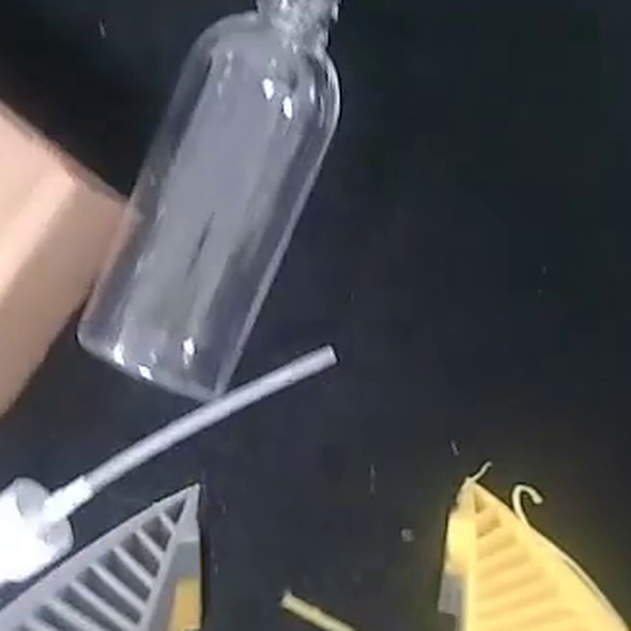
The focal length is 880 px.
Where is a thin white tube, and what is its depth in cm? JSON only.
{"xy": [66, 498], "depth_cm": 27.4}
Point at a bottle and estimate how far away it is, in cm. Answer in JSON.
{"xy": [226, 180], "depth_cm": 23.0}
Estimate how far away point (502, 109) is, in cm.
25.1
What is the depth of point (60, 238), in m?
0.224
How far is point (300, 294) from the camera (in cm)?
26.3
